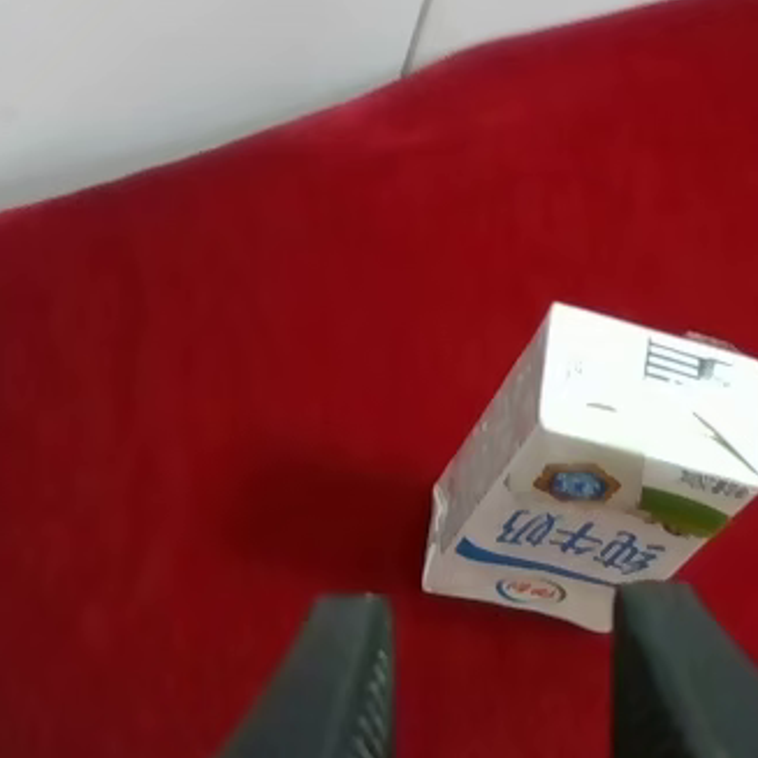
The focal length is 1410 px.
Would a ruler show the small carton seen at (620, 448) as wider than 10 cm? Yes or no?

no

